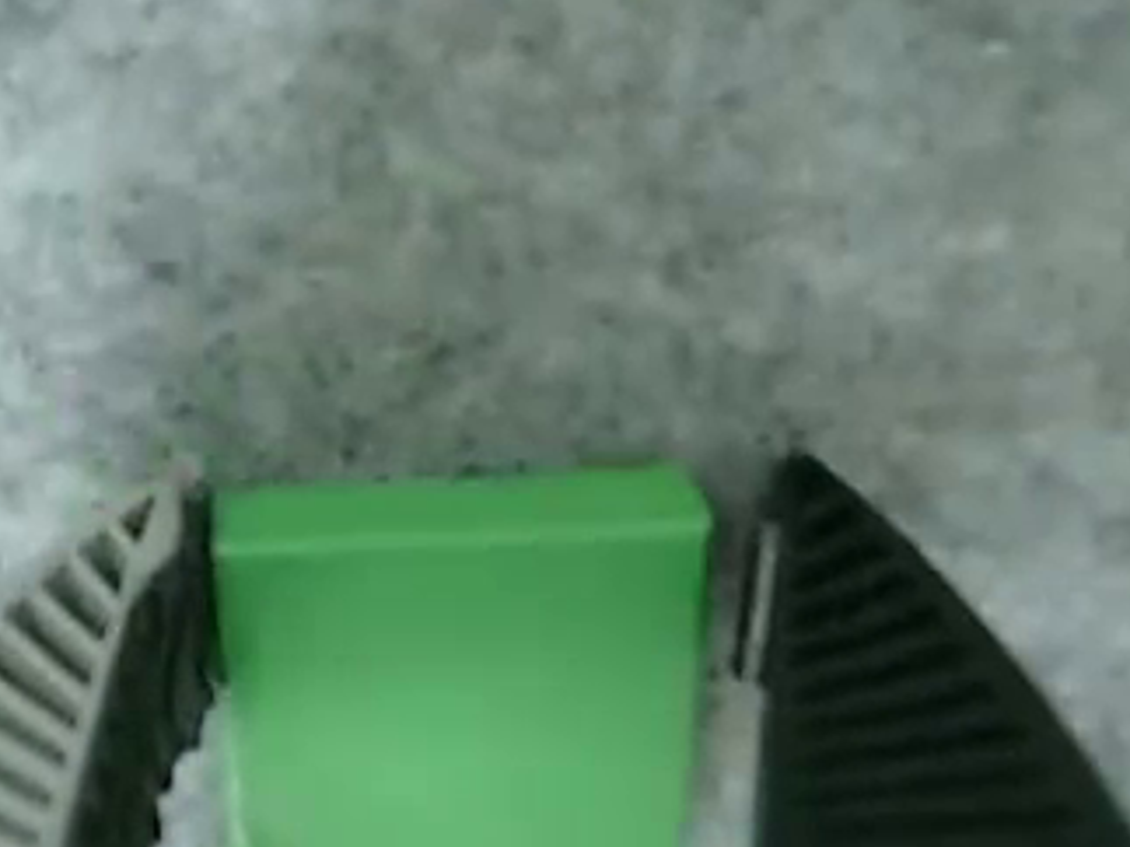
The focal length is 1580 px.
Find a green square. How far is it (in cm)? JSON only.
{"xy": [460, 659], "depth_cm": 11.6}
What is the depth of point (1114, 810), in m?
0.09
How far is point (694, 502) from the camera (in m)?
0.11
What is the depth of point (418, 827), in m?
0.12
